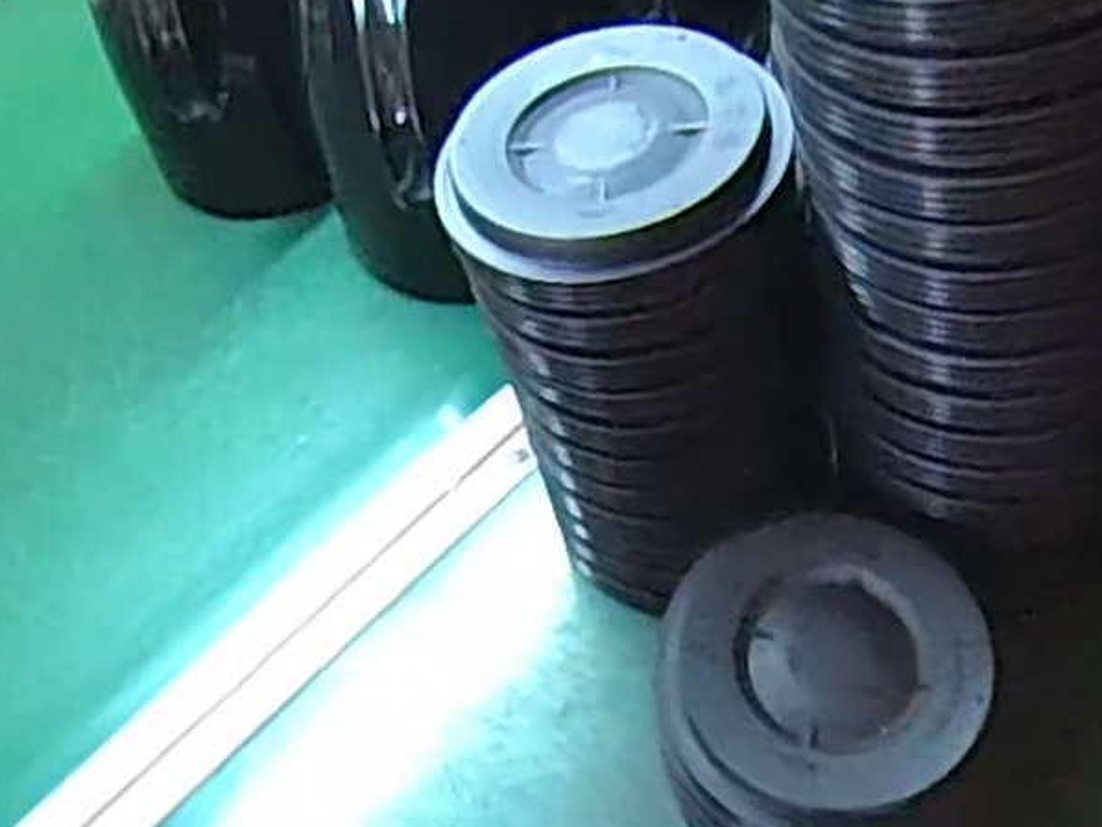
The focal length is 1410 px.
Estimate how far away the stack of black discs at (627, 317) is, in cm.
55.1
